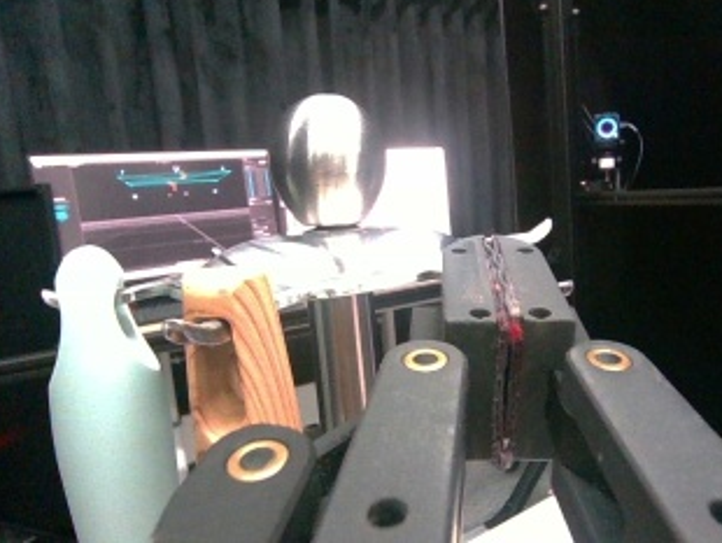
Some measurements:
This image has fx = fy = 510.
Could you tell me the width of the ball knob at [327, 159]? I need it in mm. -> Approximately 25 millimetres.
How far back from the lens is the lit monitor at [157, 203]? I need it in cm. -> I'd estimate 141.7 centimetres.
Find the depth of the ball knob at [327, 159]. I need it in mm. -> About 128 millimetres.
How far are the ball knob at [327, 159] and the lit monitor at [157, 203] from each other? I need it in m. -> Around 1.508 metres.
